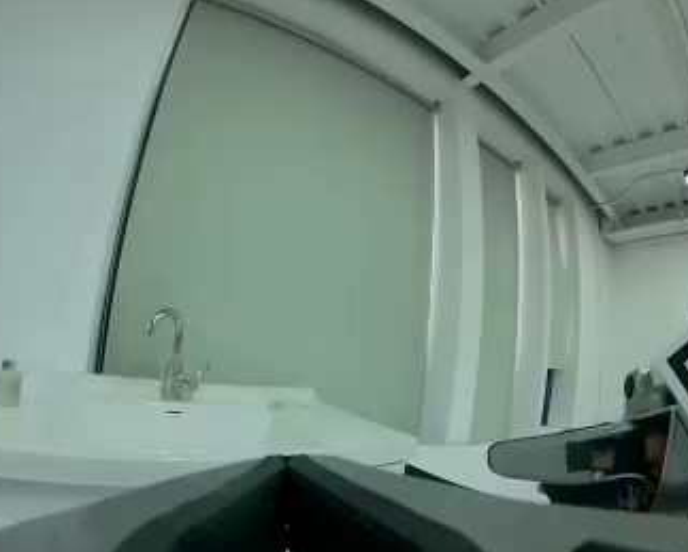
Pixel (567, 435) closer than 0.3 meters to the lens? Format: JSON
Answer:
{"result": true}
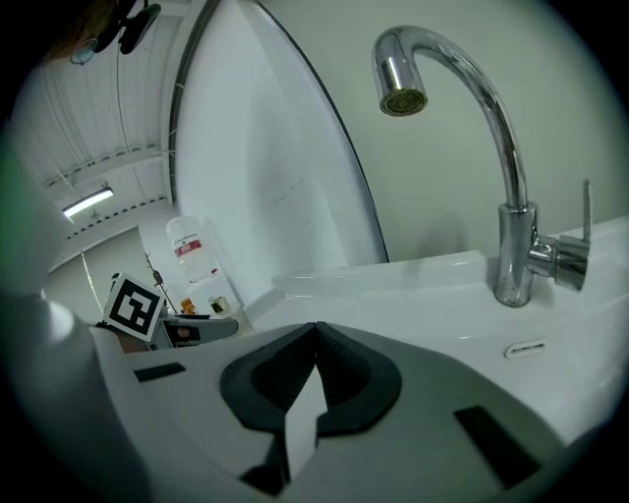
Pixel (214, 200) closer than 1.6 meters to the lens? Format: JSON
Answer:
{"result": true}
